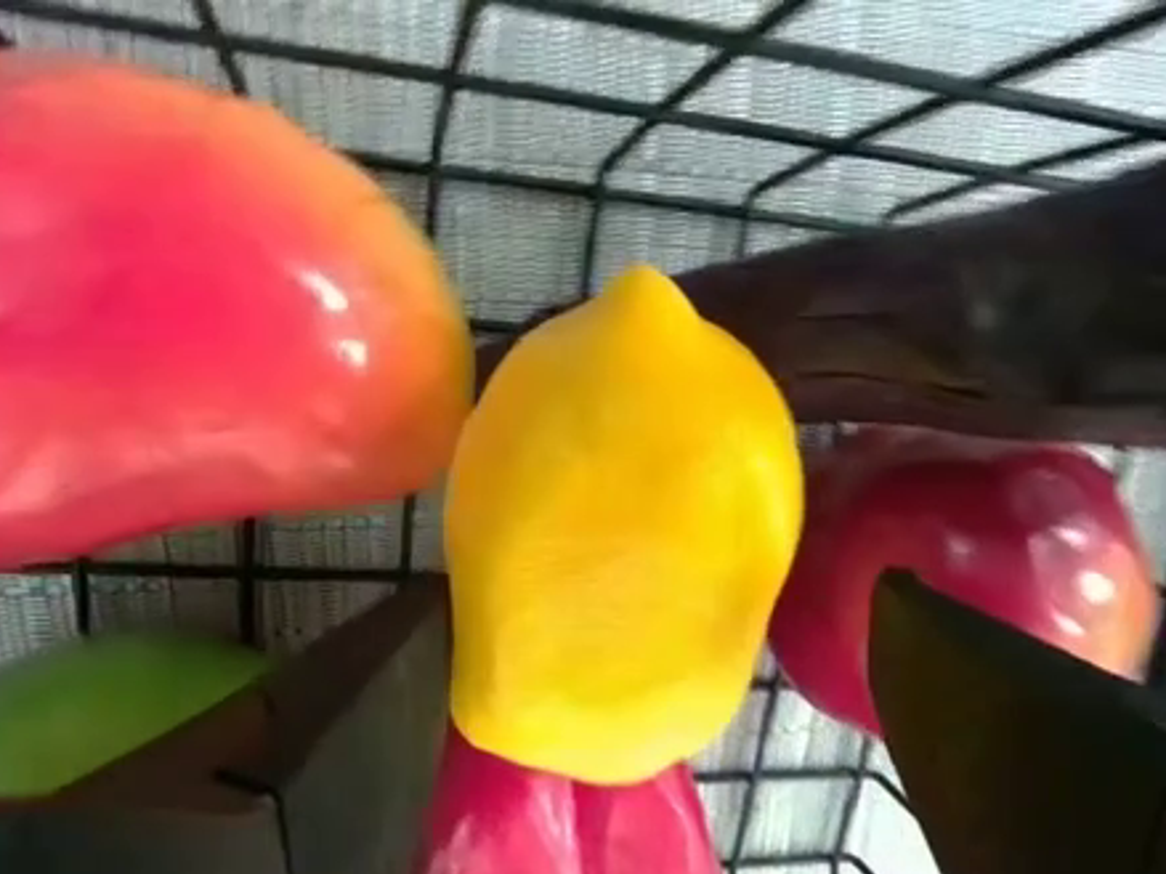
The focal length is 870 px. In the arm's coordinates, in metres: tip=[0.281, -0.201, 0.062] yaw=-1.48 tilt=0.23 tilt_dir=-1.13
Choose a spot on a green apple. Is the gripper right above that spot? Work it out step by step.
Green apple: at (81, 702)
Where the gripper would land: (679, 621)
Offset right in the picture ≈ -0.078 m
Offset up in the picture ≈ -0.015 m
Picture right, in the arm's axes = (cos(yaw), sin(yaw)) = (cos(-1.48), sin(-1.48)) = (0.091, -0.996)
Picture up, in the arm's axes = (-sin(yaw), cos(yaw)) = (0.996, 0.091)
Move = offset right * picture right + offset up * picture up = -0.078 * (0.091, -0.996) + (-0.015) * (0.996, 0.091) = (-0.022, 0.076) m
Target = tip + move = (0.281, -0.201) + (-0.022, 0.076) = (0.259, -0.125) m
Distance to move = sqrt((-0.022)^2 + 0.076^2) = 0.079 m
Lined up (within 0.02 m)? 0.079 >= 0.02, so no
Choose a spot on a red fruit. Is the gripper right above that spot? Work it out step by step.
Red fruit: at (110, 333)
Where the gripper would land: (679, 621)
Offset right in the picture ≈ -0.063 m
Offset up in the picture ≈ 0.037 m
Picture right, in the arm's axes = (cos(yaw), sin(yaw)) = (cos(-1.48), sin(-1.48)) = (0.091, -0.996)
Picture up, in the arm's axes = (-sin(yaw), cos(yaw)) = (0.996, 0.091)
Move = offset right * picture right + offset up * picture up = -0.063 * (0.091, -0.996) + 0.037 * (0.996, 0.091) = (0.031, 0.066) m
Target = tip + move = (0.281, -0.201) + (0.031, 0.066) = (0.312, -0.135) m
Distance to move = sqrt(0.031^2 + 0.066^2) = 0.073 m
Lined up (within 0.02 m)? 0.073 >= 0.02, so no
